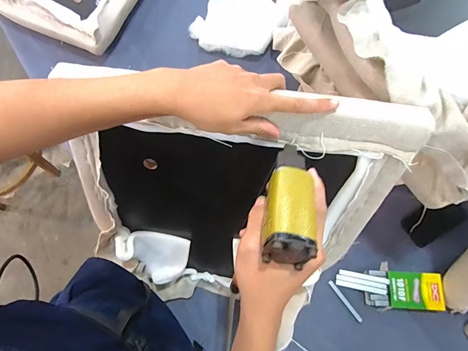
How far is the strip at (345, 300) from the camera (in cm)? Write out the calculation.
Edge pixels: (328, 281), (361, 323)
Physical size ≈ 11.7 cm
Apparent size = sqrt((361 - 328)^2 + (323 - 281)^2) = 53 px
Focal length ≈ 320 px
Distance = focal length * physical size / apparent size = 320 * 11.7 / 53 = 70.6 cm
